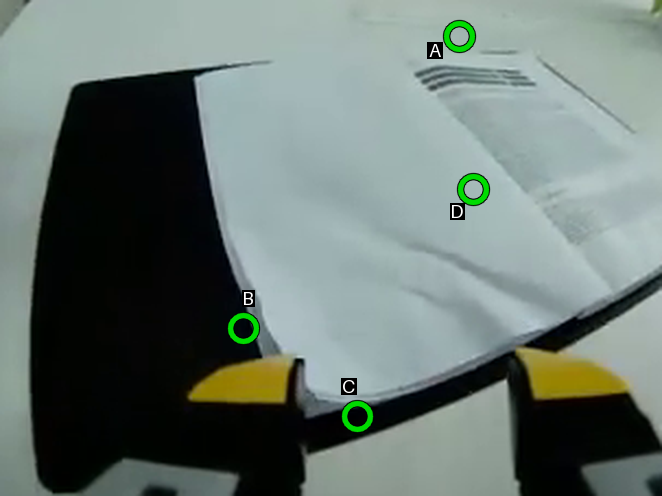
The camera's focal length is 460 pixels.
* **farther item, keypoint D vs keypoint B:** keypoint D
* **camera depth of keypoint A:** 0.484 m
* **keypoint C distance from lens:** 0.190 m
